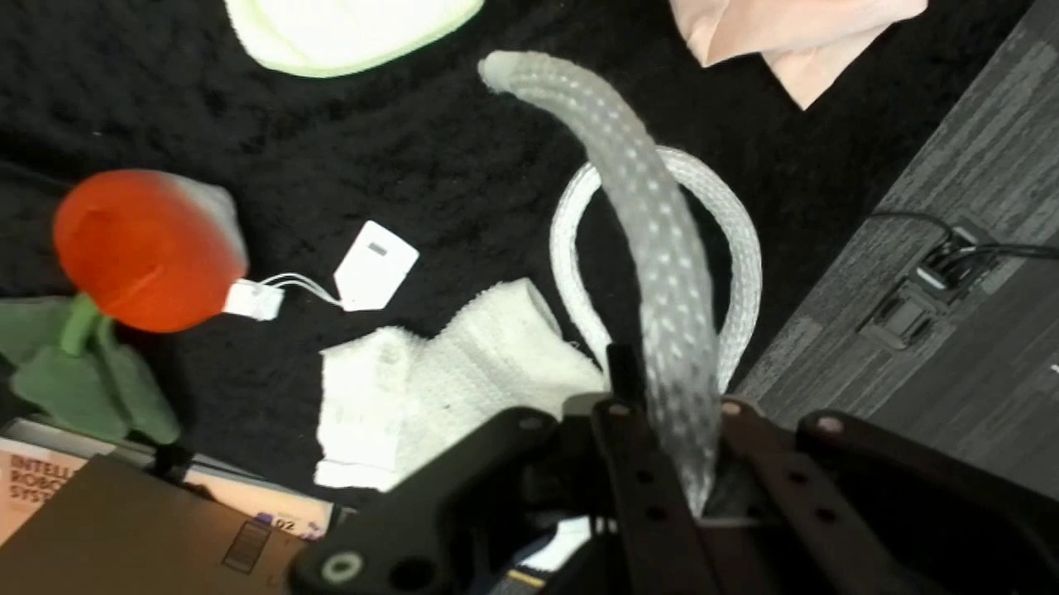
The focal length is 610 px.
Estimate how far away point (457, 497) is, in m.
0.099
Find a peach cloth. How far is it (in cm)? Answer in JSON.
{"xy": [811, 35], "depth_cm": 26.8}
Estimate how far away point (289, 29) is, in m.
0.281
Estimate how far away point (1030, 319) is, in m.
1.353
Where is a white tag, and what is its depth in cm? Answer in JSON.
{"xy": [380, 259], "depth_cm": 33.9}
